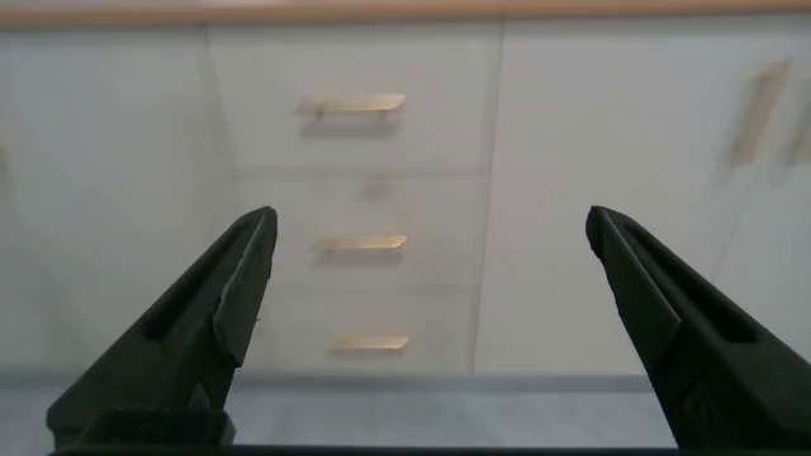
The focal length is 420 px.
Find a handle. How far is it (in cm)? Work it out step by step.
Location: (350, 342)
Endpoints: (335, 343), (407, 343)
Size in the image = 407 - 335 = 72 px
Physical size ≈ 14.3 cm
Depth = focal length * physical size / size in the image = 420 * 14.3 / 72 = 83.4 cm
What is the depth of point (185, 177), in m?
0.63
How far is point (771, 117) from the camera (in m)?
0.60
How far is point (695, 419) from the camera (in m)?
0.08
